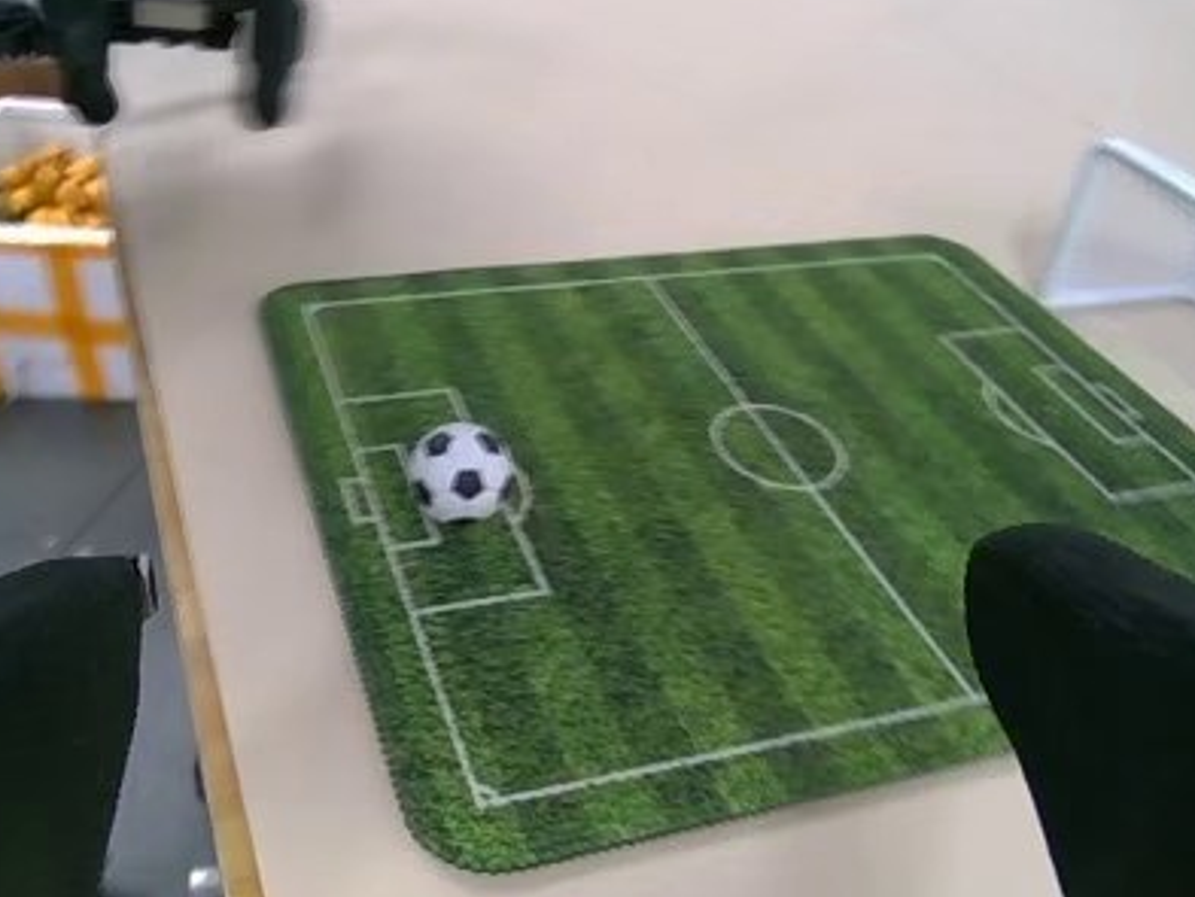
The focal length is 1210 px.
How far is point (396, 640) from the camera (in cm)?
24.2
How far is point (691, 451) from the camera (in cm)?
30.0
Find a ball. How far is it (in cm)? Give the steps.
Pixel: (457, 466)
Edge pixels: (408, 472), (515, 472)
Apparent size = 515 - 408 = 107 px
True size: about 2.4 cm
Depth = focal length * true size / apparent size = 1210 * 2.4 / 107 = 27.1 cm
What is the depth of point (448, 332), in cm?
33.4
